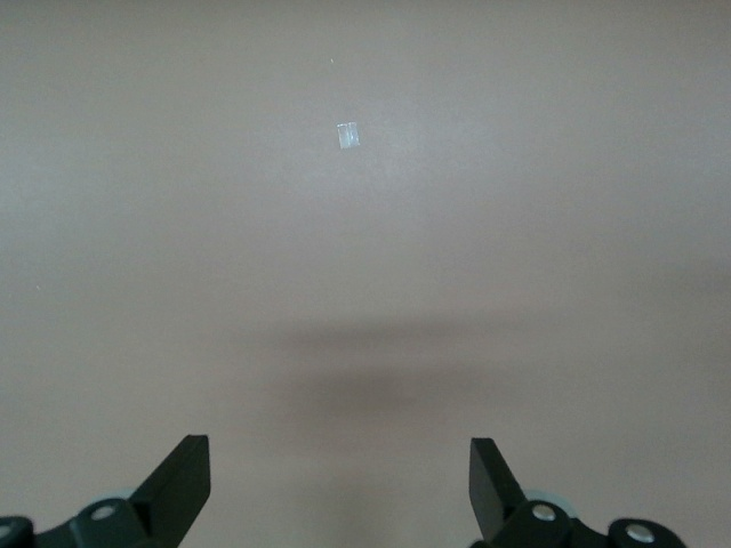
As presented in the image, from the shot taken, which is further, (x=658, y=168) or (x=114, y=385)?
(x=114, y=385)

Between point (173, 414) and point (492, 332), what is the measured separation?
0.464 m

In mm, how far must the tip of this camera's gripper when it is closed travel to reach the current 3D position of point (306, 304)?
437

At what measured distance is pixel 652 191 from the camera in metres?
0.546

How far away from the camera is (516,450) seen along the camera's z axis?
1.998 ft

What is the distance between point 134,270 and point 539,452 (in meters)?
0.611

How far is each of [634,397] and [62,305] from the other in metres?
0.797

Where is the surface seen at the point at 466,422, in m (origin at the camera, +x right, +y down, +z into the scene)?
(0.134, 0.198, 0.607)

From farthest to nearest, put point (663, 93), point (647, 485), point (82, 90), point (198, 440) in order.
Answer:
point (647, 485)
point (82, 90)
point (663, 93)
point (198, 440)

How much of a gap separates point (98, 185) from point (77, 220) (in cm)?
5.9

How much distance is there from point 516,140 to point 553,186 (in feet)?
0.241

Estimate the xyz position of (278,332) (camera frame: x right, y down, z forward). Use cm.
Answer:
(-12.4, 7.3, 60.3)

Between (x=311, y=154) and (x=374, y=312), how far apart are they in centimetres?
21.9

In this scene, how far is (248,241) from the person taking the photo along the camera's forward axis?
585 mm

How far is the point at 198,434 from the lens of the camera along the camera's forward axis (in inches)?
24.91

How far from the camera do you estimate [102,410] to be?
25.09 inches

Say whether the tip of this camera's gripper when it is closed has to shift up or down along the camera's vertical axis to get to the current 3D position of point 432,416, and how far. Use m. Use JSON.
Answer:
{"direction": "down", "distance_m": 0.127}

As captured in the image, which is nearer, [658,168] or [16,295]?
[658,168]

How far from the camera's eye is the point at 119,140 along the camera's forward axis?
0.573 m

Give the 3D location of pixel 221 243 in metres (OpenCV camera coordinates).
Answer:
(-0.197, -0.047, 0.588)

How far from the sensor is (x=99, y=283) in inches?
23.89

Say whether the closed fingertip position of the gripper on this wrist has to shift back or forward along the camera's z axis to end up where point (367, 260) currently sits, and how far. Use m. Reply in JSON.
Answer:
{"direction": "forward", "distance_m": 0.416}

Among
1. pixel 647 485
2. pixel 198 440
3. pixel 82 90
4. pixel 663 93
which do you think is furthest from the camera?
pixel 647 485

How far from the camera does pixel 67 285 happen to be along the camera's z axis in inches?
24.01

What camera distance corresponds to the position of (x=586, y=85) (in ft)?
1.738

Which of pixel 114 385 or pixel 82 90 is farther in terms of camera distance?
pixel 114 385

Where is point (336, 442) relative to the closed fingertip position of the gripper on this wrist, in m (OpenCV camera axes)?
(-0.036, 0.169, 0.460)
